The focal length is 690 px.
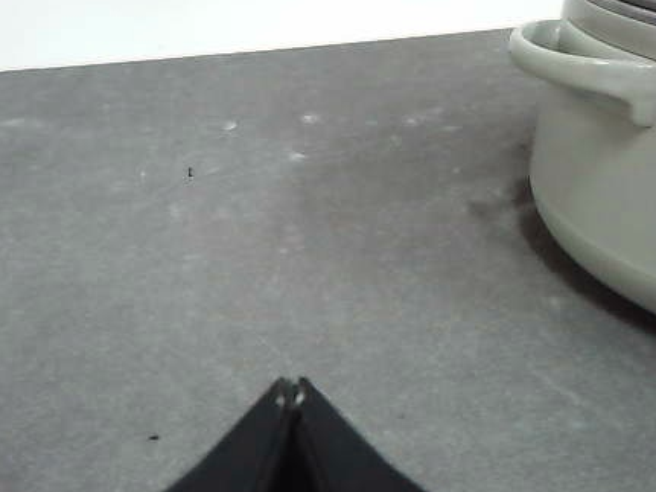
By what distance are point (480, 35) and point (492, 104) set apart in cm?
19.4

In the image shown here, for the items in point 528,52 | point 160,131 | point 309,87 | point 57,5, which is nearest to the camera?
point 528,52

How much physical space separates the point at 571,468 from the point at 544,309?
96 millimetres

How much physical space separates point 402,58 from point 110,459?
51.4 centimetres

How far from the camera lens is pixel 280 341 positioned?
327 millimetres

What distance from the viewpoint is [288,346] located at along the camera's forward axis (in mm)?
324

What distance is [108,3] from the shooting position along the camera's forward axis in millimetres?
684

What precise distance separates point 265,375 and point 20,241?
20.0 centimetres

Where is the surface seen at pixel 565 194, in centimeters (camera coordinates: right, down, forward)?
(11.2, -2.4, 33.5)

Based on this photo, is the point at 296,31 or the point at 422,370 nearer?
the point at 422,370

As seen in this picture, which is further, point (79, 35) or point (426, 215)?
point (79, 35)

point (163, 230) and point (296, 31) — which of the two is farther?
point (296, 31)

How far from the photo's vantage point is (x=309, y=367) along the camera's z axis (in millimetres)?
311

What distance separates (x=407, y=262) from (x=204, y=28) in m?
0.437

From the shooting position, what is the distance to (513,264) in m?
0.376

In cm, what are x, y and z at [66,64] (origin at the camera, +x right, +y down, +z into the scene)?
(-27.1, -18.7, 70.8)

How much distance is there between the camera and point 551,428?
27.9 cm

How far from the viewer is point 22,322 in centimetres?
34.5

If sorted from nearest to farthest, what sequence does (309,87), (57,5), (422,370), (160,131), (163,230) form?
(422,370), (163,230), (160,131), (309,87), (57,5)

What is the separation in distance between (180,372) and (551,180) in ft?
0.661

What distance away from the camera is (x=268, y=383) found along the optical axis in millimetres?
304

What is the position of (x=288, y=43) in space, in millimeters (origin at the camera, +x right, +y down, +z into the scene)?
(-42, -212, 730)

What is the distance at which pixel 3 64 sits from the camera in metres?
0.700
